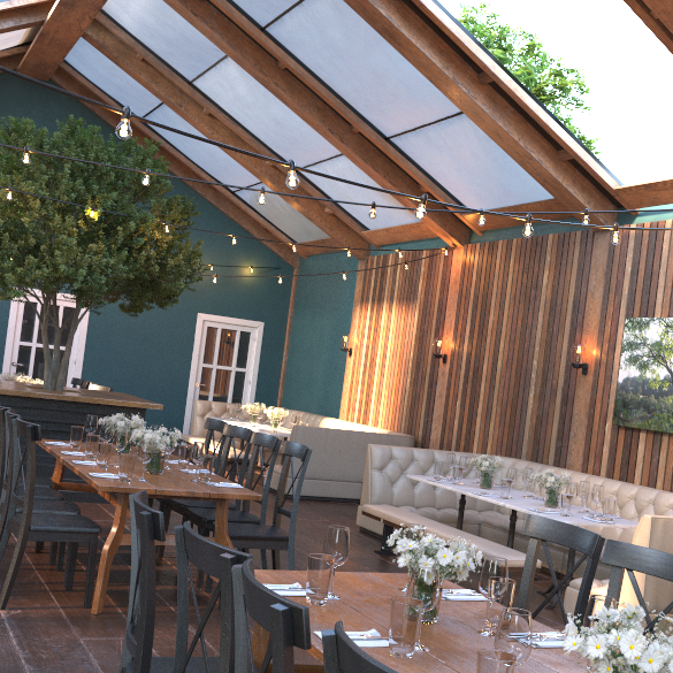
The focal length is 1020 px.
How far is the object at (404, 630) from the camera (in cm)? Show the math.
Endpoints: (408, 596), (401, 657)
Real size ≈ 17.2 cm
Size in pixels = sqrt((408 - 401)^2 + (657 - 596)^2) = 61 px
Distance = focal length * real size / size in pixels = 1020 * 17.2 / 61 = 287.6 cm
